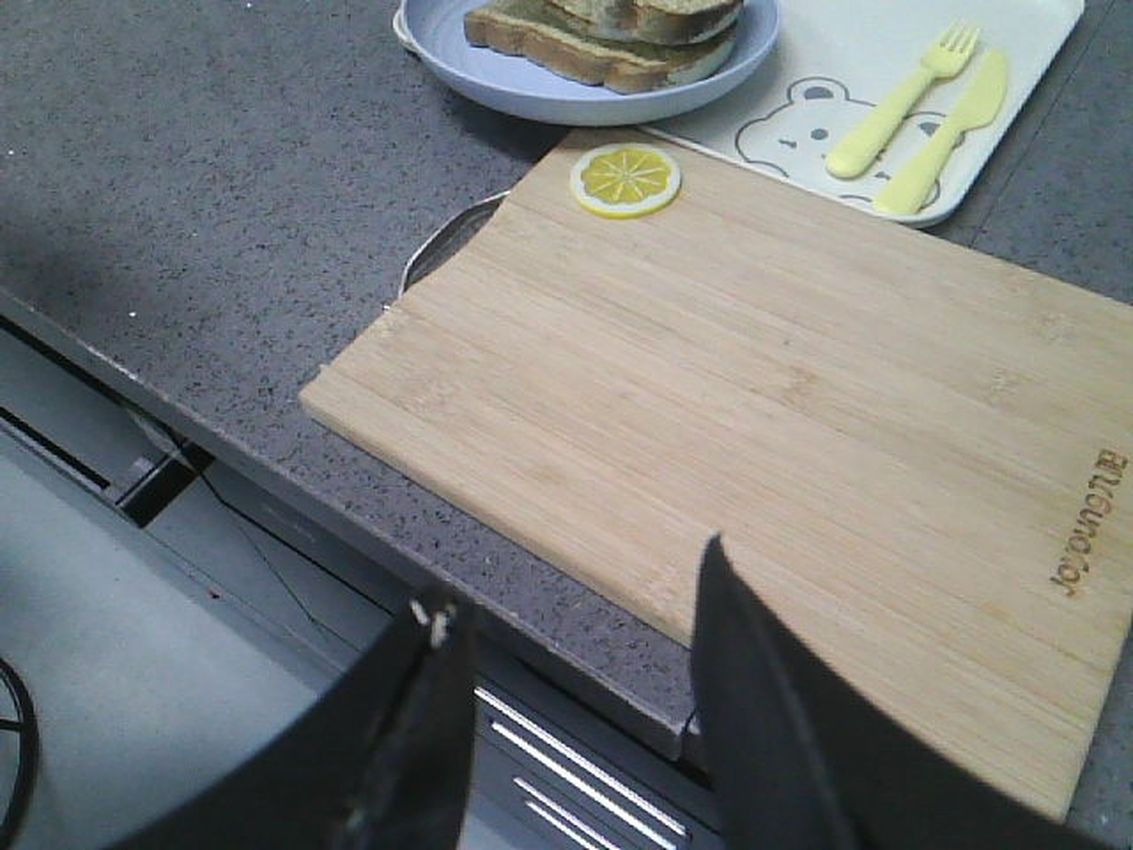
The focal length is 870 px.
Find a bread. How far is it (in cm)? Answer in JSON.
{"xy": [624, 61], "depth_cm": 48.8}
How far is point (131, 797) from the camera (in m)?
1.119
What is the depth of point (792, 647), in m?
0.092
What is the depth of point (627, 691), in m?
0.321
